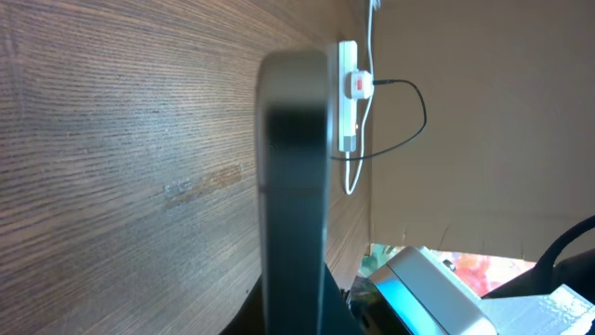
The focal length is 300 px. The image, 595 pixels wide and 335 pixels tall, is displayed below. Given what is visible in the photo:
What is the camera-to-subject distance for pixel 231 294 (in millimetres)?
265

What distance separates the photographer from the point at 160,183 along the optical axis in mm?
187

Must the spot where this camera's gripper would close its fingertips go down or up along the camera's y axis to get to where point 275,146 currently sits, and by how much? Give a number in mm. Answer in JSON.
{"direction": "up", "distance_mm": 37}

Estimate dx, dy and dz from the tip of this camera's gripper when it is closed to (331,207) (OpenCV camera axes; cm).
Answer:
(6.1, 3.6, 45.4)

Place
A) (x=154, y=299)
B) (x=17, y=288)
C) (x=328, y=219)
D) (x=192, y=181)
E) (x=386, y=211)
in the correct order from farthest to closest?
(x=386, y=211) > (x=328, y=219) > (x=192, y=181) > (x=154, y=299) > (x=17, y=288)

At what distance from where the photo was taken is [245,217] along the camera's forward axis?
0.280 m

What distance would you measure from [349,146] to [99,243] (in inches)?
18.95

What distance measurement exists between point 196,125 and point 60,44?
0.092 metres

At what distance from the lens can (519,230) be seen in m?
0.857

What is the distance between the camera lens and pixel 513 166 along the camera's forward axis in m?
0.824

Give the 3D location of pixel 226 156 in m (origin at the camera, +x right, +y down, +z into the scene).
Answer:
(-0.059, -0.010, 0.249)

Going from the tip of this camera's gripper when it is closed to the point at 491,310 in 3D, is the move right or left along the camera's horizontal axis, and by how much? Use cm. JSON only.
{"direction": "right", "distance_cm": 6.3}

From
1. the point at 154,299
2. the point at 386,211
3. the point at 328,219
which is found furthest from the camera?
the point at 386,211

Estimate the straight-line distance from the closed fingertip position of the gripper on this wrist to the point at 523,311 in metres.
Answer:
0.074

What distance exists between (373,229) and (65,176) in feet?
3.240

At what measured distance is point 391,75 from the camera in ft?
2.945

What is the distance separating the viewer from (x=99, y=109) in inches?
5.88

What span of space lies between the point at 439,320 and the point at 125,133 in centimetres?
17.0

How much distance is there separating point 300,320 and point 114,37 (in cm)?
16.7

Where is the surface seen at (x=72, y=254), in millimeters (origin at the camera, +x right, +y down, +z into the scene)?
(-106, 41, 141)

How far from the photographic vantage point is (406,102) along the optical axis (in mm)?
896

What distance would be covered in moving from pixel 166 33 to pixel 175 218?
117 millimetres

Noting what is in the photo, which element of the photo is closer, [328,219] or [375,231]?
[328,219]

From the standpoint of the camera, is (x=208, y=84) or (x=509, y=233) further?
(x=509, y=233)

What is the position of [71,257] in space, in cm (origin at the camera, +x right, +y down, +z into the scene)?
(-10.7, 4.2, 14.0)

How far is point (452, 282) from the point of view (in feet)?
0.349
